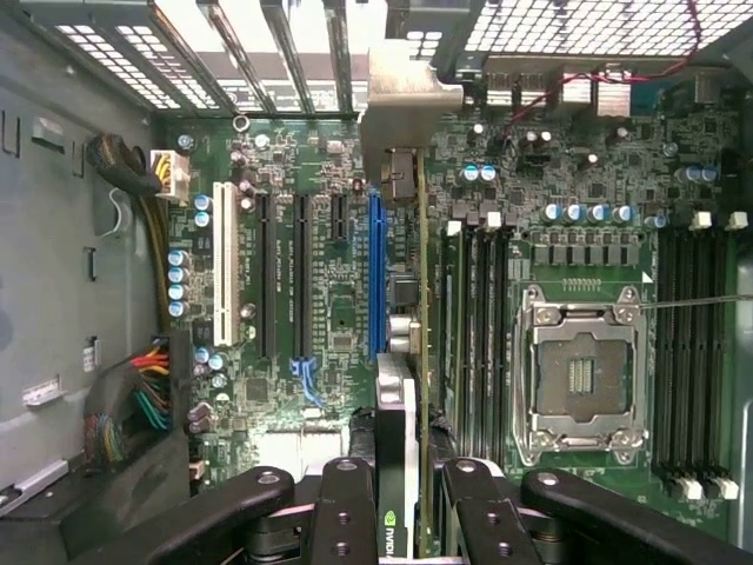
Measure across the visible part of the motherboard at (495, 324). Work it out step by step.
True size ≈ 30.5 cm
Endpoints: (192, 331), (731, 319)
Size in the image = √((731 − 192)² + (331 − 319)²) = 539 px
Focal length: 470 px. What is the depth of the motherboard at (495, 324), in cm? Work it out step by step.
Depth = focal length × true size ÷ size in the image = 470 × 30.5 ÷ 539 = 26.6 cm
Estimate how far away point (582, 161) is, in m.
0.255
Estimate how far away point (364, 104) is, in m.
0.239
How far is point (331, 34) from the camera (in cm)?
16.6
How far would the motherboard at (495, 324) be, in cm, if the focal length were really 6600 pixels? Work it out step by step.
Depth = focal length × true size ÷ size in the image = 6600 × 30.5 ÷ 539 = 373.5 cm
